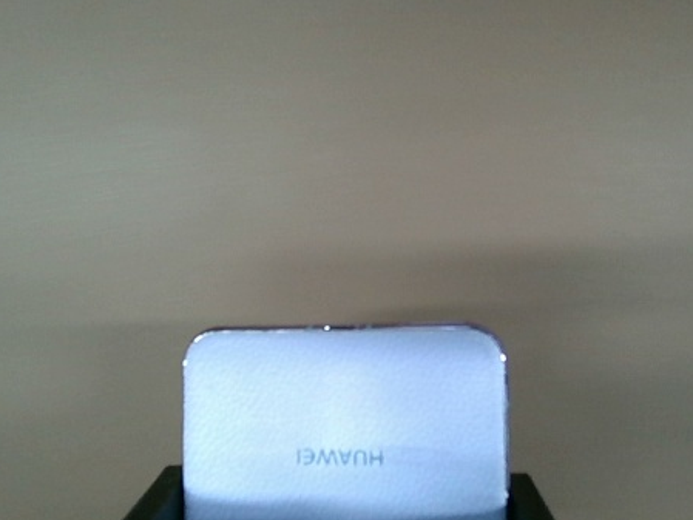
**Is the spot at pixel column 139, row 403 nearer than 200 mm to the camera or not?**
no

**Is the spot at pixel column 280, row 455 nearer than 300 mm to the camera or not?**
yes

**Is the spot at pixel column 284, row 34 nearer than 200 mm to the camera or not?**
no

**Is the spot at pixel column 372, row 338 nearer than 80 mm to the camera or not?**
no

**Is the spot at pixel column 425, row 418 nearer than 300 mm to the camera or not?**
yes

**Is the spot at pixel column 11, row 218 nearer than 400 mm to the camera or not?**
yes

